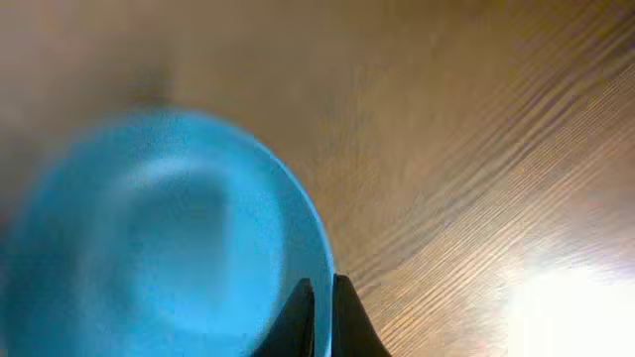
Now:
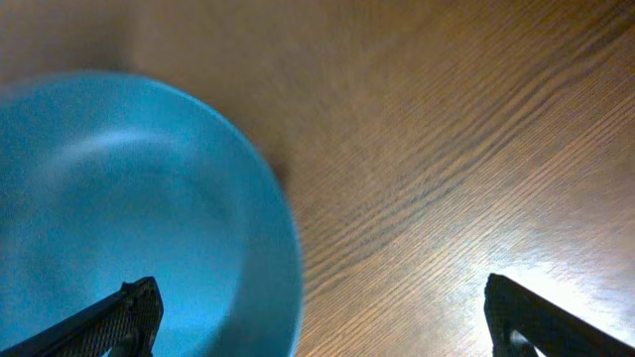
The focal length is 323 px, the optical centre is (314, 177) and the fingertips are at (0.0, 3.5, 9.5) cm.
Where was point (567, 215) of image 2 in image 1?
[601, 220]
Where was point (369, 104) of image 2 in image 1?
[393, 122]
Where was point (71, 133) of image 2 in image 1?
[134, 163]
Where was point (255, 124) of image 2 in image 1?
[288, 146]
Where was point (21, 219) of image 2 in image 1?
[95, 238]
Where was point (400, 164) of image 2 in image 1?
[425, 176]
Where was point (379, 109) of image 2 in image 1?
[402, 126]
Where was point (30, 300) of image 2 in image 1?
[104, 307]
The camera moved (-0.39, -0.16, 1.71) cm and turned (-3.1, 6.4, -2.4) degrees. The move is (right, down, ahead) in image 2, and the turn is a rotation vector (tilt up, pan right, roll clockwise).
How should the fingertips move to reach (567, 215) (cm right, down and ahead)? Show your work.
In image 1: (601, 220)
Lens distortion: small
With the camera's turn undone = (601, 220) rotated by (3.1, -6.4, 2.4) degrees = (539, 210)
Shift in x = 539 − 567 = -28 px
Pixels from centre = 539 − 314 = 225 px
Depth = (focal length × move right − pixels from centre × move ahead) / shift = (323 × (-0.39) − 225 × 1.71) / (-28) = (-125.97 − 384.75) / (-28) = -510.72 / (-28) = 18.2 cm
Right of the camera ≈ 14.4 cm
Down from the camera ≈ 2.2 cm
From the fingertips = (right, down, depth) − fingertips = (14.4, 2.2, 18.2) − (0.0, 3.5, 9.5) = (14.4, -1.3, 8.7) cm
If I closed now, would that point be between the fingertips? no
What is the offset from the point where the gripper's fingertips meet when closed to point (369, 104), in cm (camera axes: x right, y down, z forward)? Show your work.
In image 1: (393, 122)
Lens distortion: small
With the camera's turn undone = (393, 122) rotated by (3.1, -6.4, 2.4) degrees = (359, 108)
Shift in x = 359 − 369 = -10 px
Pixels from centre = 359 − 314 = 45 px
Depth = (focal length × move right − pixels from centre × move ahead) / shift = (323 × (-0.39) − 45 × 1.71) / (-10) = (-125.97 − 76.95) / (-10) = -202.92 / (-10) = 20.3 cm
Right of the camera = (x − centre x) × depth / focal length = (369 − 314) × 20.3 / 323 = 3.5 cm
Down from the camera = (y − centre y) × depth / focal length = (104 − 177) × 20.3 / 323 = -4.6 cm
From the fingertips = (right, down, depth) − fingertips = (3.5, -4.6, 20.3) − (0.0, 3.5, 9.5) = (3.5, -8.1, 10.8) cm
If I closed now, would that point be between the fingertips? no
